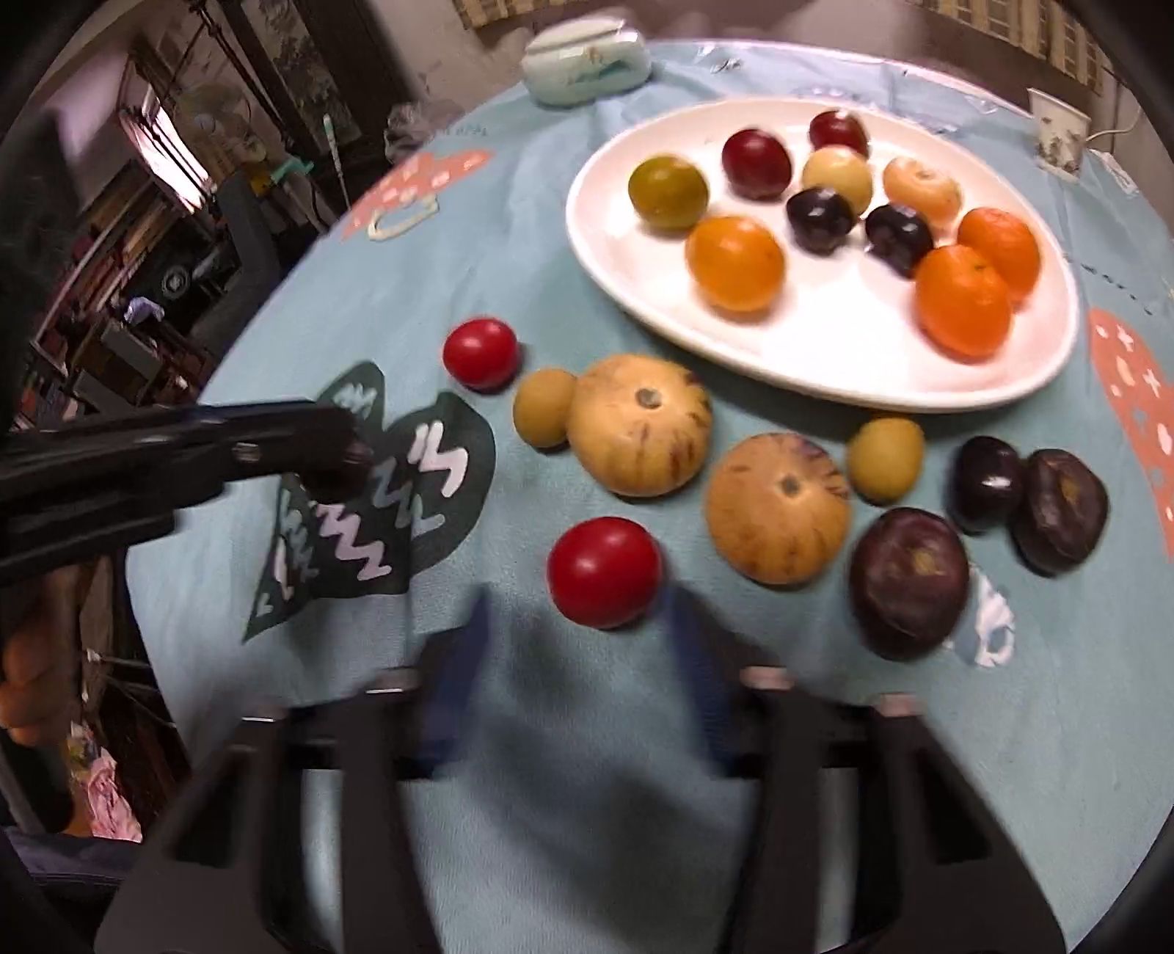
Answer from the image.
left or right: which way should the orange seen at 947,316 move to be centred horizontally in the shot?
left

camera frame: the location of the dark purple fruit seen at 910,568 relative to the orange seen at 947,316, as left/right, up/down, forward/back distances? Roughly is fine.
left by 0.04 metres; down by 0.08 metres; back by 0.02 metres

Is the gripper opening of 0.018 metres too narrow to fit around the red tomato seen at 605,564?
yep

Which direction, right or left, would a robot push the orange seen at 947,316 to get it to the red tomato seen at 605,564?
left

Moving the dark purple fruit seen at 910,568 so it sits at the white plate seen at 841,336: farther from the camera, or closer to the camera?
farther

